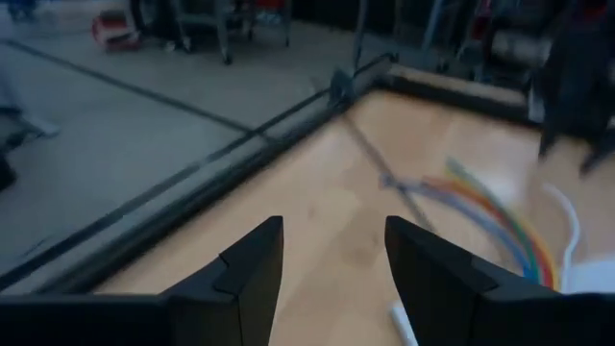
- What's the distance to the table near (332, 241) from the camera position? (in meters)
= 0.30
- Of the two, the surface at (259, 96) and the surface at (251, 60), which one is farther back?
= surface at (251, 60)
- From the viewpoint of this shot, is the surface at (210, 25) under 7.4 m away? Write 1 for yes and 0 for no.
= 1
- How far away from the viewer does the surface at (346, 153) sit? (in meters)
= 0.43
